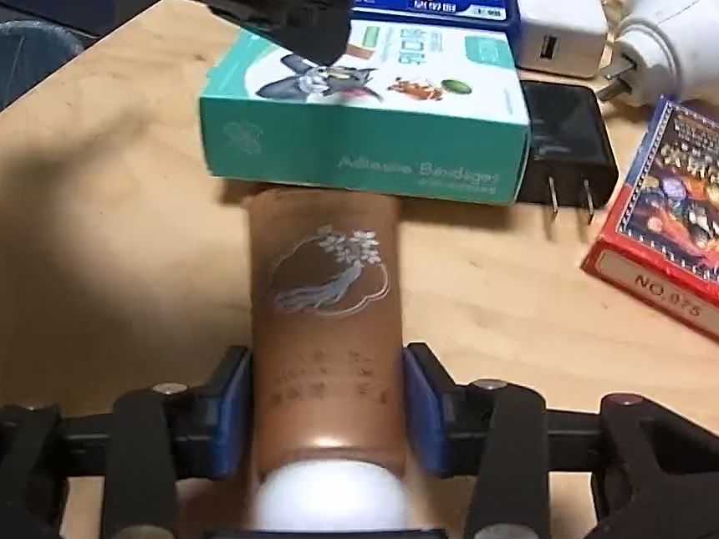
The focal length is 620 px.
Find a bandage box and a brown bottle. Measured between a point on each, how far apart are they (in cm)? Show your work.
Bandage box: pixel (363, 119), depth: about 17.9 cm
Brown bottle: pixel (323, 294), depth: about 15.3 cm
Offset across the image: about 4.9 cm
Depth offset = 17.9 - 15.3 = 2.6 cm
Total distance = sqrt(offset across the image^2 + depth offset^2) = sqrt(4.9^2 + 2.6^2) = 5.5 cm
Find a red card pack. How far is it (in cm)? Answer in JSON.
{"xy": [689, 212], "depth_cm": 17.8}
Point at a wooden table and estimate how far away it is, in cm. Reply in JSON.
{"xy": [68, 212], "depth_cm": 20.9}
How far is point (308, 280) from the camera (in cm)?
15.8
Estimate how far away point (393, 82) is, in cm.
18.7
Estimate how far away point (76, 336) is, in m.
0.176
